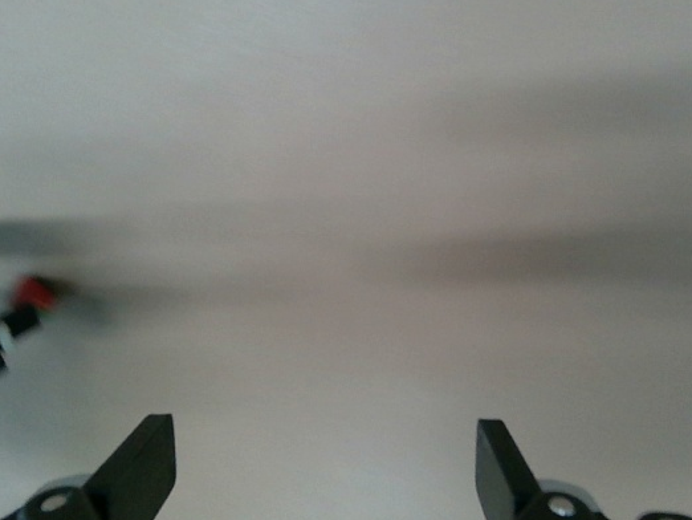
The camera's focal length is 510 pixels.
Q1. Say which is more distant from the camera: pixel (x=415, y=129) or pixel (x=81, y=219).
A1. Pixel (x=81, y=219)

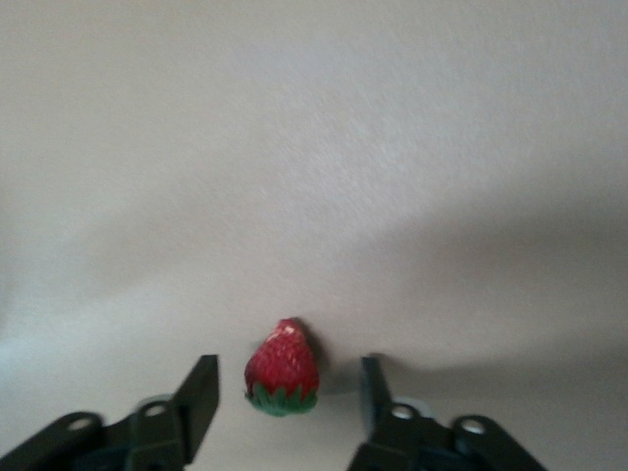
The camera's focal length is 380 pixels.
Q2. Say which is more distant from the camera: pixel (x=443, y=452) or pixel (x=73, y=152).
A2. Pixel (x=73, y=152)

